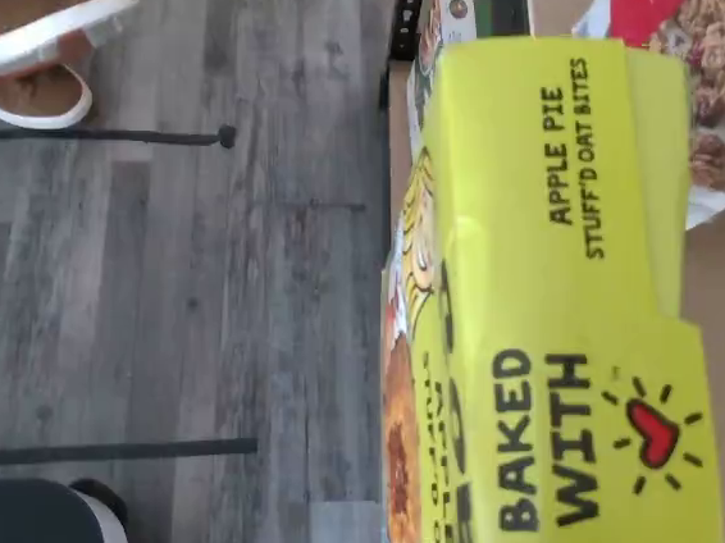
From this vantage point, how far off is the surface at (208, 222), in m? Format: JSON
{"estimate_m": 1.126}

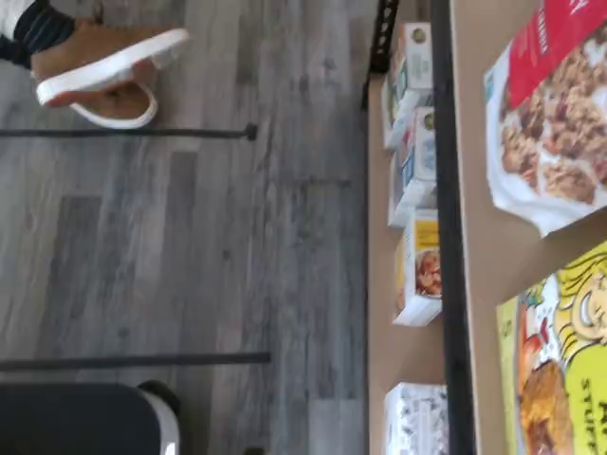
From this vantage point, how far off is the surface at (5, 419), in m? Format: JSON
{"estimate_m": 0.680}

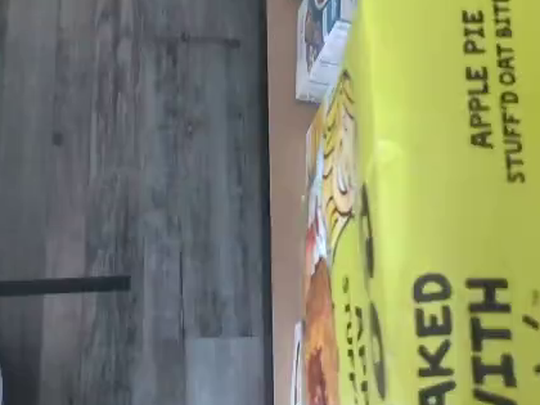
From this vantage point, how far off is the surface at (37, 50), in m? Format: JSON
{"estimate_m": 1.071}

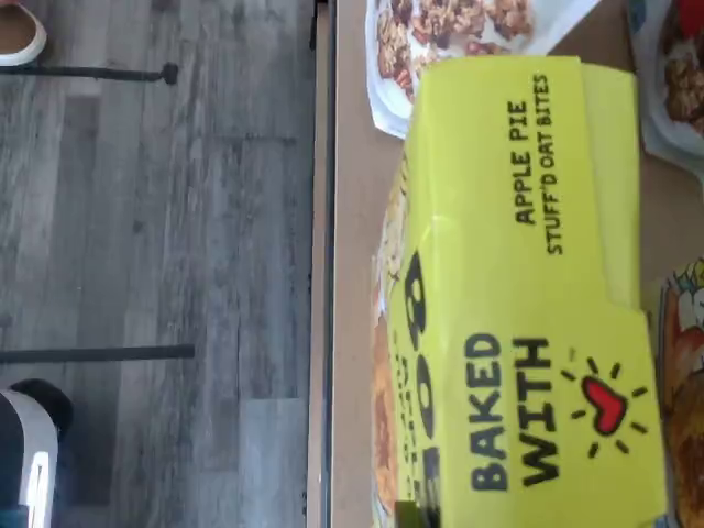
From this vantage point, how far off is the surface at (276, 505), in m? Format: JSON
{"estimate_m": 0.943}

